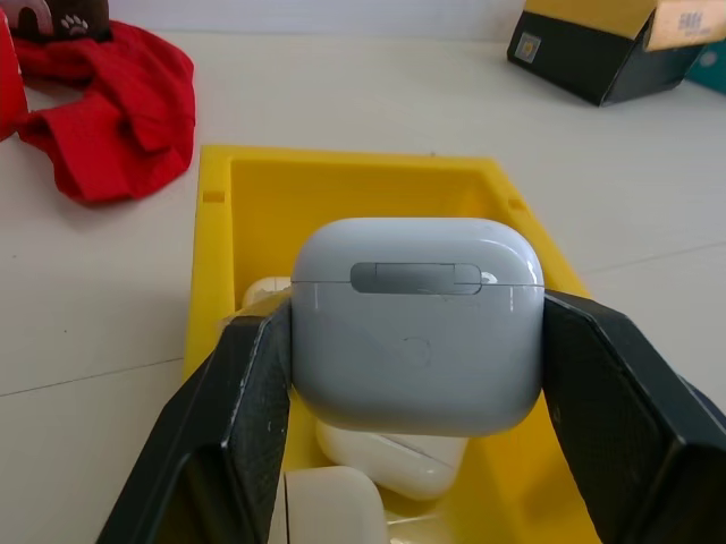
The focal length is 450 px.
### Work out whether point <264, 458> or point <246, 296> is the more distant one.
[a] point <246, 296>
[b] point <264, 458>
[a]

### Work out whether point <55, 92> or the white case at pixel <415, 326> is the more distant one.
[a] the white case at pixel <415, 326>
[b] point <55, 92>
[b]

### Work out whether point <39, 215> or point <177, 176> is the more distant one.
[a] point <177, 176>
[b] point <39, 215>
[a]

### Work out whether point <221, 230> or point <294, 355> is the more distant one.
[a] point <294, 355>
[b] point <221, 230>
[b]

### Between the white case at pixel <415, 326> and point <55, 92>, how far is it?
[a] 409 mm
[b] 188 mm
[a]

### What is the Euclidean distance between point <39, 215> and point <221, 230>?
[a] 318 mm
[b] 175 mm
[b]

